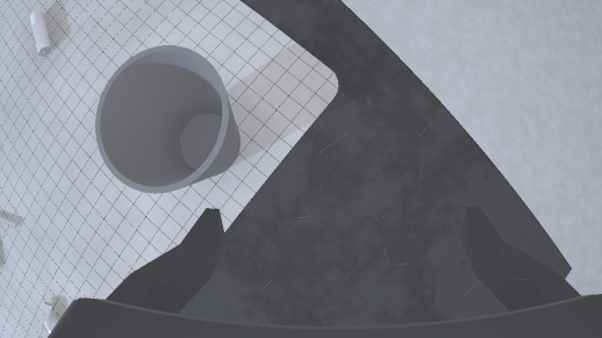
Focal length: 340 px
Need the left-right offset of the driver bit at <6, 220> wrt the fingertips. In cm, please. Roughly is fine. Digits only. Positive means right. -30
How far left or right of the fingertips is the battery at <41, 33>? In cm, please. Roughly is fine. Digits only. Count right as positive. -27
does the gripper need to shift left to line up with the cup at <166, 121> Yes
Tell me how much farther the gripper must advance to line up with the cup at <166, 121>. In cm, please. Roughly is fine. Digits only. 8
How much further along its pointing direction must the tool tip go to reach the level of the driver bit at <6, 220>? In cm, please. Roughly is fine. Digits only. 4
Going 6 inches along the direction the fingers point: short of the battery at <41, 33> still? No
